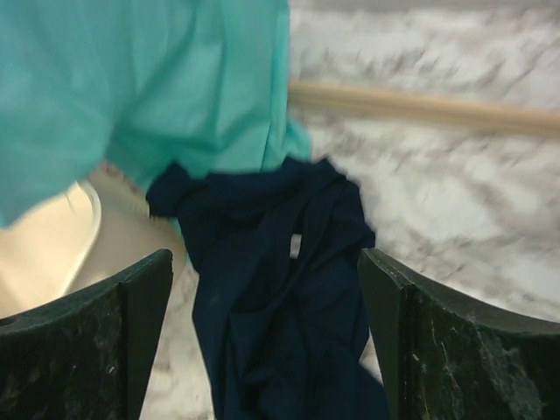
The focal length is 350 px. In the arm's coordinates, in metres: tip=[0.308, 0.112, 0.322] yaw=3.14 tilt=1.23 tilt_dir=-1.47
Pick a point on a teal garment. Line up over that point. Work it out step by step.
Teal garment: at (143, 85)
Where the gripper would land: (334, 299)
Error right in the picture ~ -0.167 m
Error up in the picture ~ 0.209 m
Picture right, in the arm's axes = (cos(yaw), sin(yaw)) = (cos(3.14), sin(3.14)) = (-1.000, 0.002)
Picture up, in the arm's axes = (-sin(yaw), cos(yaw)) = (-0.002, -1.000)
Move = error right * picture right + error up * picture up = -0.167 * (-1.000, 0.002) + 0.209 * (-0.002, -1.000) = (0.167, -0.209) m
Target = tip + move = (0.308, 0.112) + (0.167, -0.209) = (0.475, -0.097) m
Distance to move = sqrt(0.167**2 + (-0.209)**2) = 0.268 m
Lined up before moving (within 0.02 m)? 0.268 >= 0.02, so no
